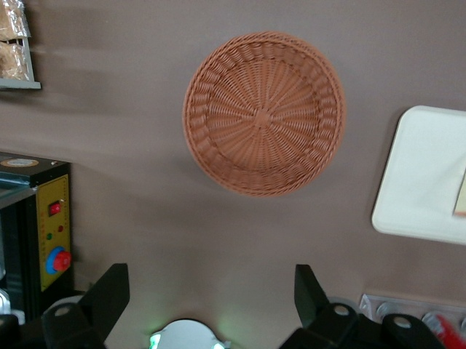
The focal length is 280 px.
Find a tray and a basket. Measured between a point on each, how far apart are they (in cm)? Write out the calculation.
Tray: at (419, 174), depth ≈ 57.4 cm
Basket: at (264, 113), depth ≈ 55.1 cm
Offset across the image ≈ 33.9 cm
Depth offset = 57.4 - 55.1 = 2.3 cm
Straight-line distance = √(offset across the image² + depth offset²) = √(33.9² + 2.3²) = 34.0 cm
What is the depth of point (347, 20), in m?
0.51
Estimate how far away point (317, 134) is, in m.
0.55
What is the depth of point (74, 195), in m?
0.63
